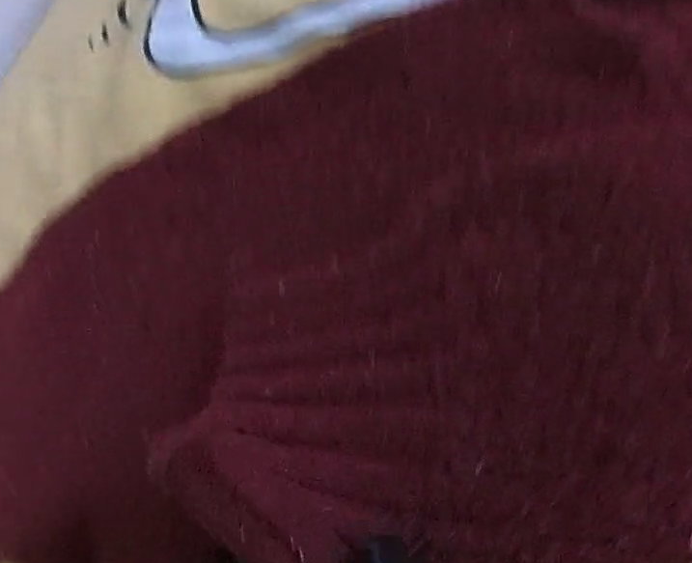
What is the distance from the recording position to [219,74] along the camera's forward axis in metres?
0.27

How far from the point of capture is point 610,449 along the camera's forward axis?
0.352 ft

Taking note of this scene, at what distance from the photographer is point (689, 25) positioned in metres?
0.15

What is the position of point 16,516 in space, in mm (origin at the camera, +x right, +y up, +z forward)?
(-120, -81, 180)

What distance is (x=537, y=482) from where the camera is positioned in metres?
0.11

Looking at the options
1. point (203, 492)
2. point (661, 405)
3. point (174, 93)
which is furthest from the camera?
point (174, 93)

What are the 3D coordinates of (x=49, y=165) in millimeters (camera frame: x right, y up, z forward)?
(-174, 76, 321)

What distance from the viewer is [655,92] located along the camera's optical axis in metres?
0.14

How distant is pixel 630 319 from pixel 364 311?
2.53 inches

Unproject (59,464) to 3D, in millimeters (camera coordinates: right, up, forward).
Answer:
(-99, -60, 180)

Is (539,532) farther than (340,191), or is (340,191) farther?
(340,191)

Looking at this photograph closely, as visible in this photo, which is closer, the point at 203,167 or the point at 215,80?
the point at 203,167

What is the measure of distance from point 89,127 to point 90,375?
0.18 m

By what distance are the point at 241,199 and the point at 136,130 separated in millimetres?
121

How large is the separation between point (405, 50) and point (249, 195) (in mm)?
72

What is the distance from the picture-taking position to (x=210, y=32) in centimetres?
29.5

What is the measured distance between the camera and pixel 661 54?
0.474 feet

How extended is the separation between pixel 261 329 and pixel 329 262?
2.6cm

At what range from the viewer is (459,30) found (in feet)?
0.60

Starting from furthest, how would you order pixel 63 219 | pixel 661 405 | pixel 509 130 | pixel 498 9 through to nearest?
pixel 63 219
pixel 498 9
pixel 509 130
pixel 661 405

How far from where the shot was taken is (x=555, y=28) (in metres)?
0.17

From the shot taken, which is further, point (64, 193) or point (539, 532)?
point (64, 193)

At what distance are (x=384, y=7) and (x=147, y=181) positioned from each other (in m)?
0.12
